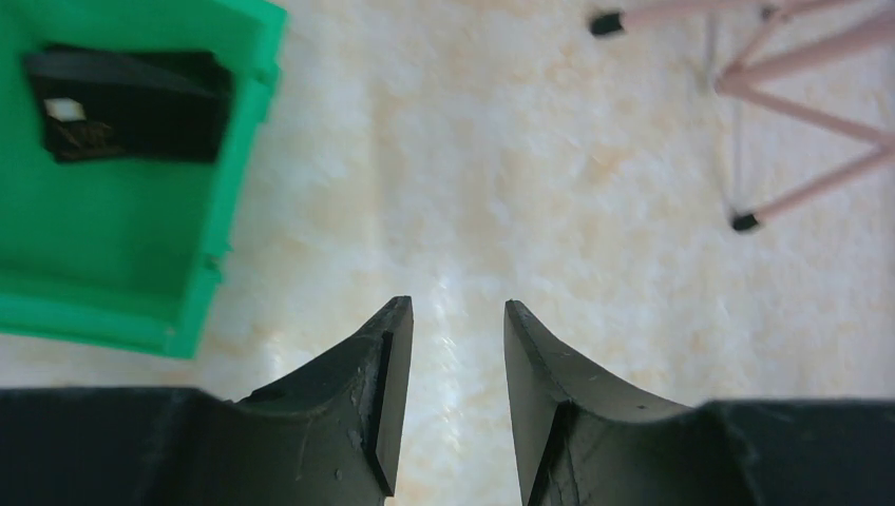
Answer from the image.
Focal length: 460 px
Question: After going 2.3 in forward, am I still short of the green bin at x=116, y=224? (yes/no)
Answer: yes

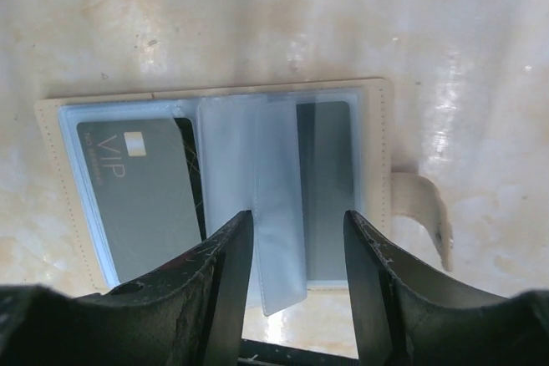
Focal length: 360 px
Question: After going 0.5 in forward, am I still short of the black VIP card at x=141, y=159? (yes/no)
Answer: yes

